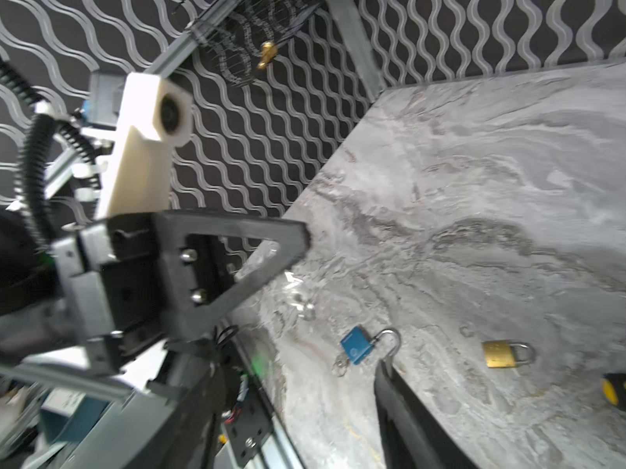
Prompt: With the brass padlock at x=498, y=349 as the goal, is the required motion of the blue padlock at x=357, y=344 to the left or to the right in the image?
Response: right

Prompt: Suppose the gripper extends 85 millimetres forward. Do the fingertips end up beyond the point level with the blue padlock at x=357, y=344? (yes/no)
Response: no

